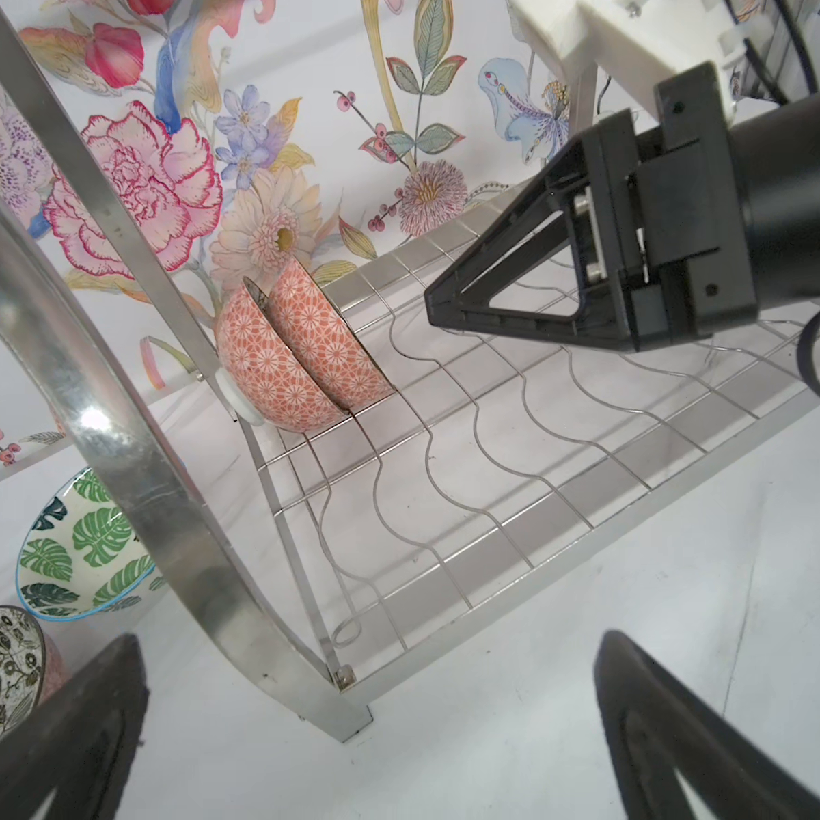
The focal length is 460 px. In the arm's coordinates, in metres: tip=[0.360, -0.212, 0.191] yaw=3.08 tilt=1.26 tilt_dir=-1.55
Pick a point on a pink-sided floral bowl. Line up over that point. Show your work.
Pink-sided floral bowl: at (270, 377)
Spot straight below the gripper: (461, 787)
Offset right in the image: about -0.081 m
Offset up in the image: about 0.176 m
Image right, in the arm's axes = (cos(yaw), sin(yaw)) = (cos(3.08), sin(3.08)) = (-0.998, 0.062)
Image up, in the arm's axes = (-sin(yaw), cos(yaw)) = (-0.062, -0.998)
Move = offset right * image right + offset up * image up = -0.081 * (-0.998, 0.062) + 0.176 * (-0.062, -0.998) = (0.070, -0.181) m
Goal = tip + move = (0.360, -0.212) + (0.070, -0.181) = (0.430, -0.393) m
Distance to move = sqrt(0.070^2 + (-0.181)^2) = 0.194 m
Lined up before moving (within 0.02 m)? 0.194 >= 0.02, so no
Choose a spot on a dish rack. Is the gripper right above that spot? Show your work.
Dish rack: at (448, 499)
Spot straight below the gripper: (461, 787)
Offset right in the image: about 0.012 m, after correcting for the viewing angle (in raw pixels, the point is left of the landing spot)
Offset up in the image: about 0.145 m
Image right, in the arm's axes = (cos(yaw), sin(yaw)) = (cos(3.08), sin(3.08)) = (-0.998, 0.062)
Image up, in the arm's axes = (-sin(yaw), cos(yaw)) = (-0.062, -0.998)
Move = offset right * image right + offset up * image up = 0.012 * (-0.998, 0.062) + 0.145 * (-0.062, -0.998) = (-0.021, -0.144) m
Goal = tip + move = (0.360, -0.212) + (-0.021, -0.144) = (0.339, -0.356) m
Distance to move = sqrt((-0.021)^2 + (-0.144)^2) = 0.146 m
Lined up (within 0.02 m)? 0.146 >= 0.02, so no
